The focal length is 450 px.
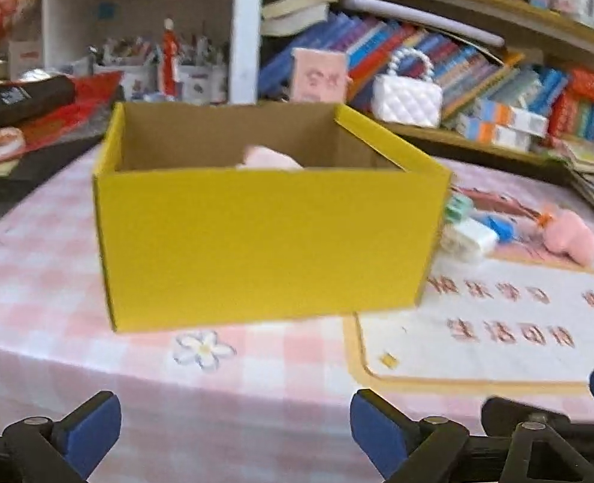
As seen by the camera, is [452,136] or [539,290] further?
[452,136]

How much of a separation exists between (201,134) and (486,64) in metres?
0.62

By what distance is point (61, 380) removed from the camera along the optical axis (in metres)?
0.25

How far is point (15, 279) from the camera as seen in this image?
0.32 m

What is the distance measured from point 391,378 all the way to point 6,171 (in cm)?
52.5

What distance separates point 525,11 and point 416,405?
0.75m

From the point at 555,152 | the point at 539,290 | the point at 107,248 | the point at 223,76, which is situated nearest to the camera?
the point at 107,248

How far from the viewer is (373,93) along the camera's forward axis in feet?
2.52

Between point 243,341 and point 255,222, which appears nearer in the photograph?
point 255,222

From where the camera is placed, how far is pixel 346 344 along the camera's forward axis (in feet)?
1.00

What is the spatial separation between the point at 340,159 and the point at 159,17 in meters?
0.71

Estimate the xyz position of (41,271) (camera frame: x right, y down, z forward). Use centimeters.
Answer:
(-21.3, 2.2, 33.2)

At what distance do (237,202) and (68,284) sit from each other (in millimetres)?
168

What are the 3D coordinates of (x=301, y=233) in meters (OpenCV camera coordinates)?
(0.003, -0.005, 0.283)

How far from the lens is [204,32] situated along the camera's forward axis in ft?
3.03

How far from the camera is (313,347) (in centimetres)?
29.8

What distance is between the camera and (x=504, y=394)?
277 mm

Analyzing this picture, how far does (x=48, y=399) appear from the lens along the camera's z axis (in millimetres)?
261

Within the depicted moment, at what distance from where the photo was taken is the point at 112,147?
0.29 metres

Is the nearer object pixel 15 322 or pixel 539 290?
pixel 15 322

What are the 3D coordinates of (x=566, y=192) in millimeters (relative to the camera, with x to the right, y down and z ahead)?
(524, -107, 755)

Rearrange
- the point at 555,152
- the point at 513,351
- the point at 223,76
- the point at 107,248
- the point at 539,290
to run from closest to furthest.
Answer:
the point at 107,248
the point at 513,351
the point at 539,290
the point at 555,152
the point at 223,76
